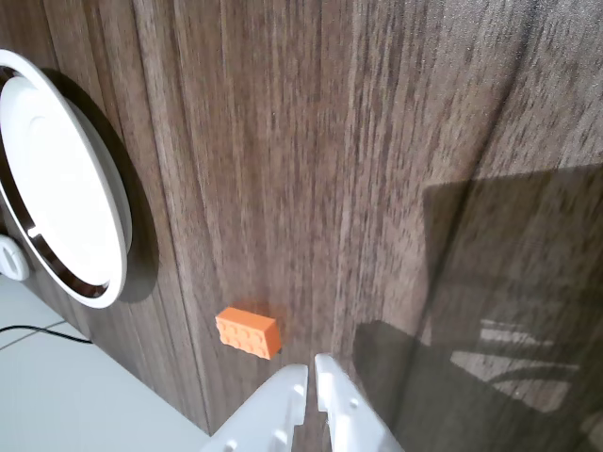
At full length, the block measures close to 3.9 centimeters.
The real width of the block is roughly 2.1 centimeters.
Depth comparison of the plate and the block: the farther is the plate.
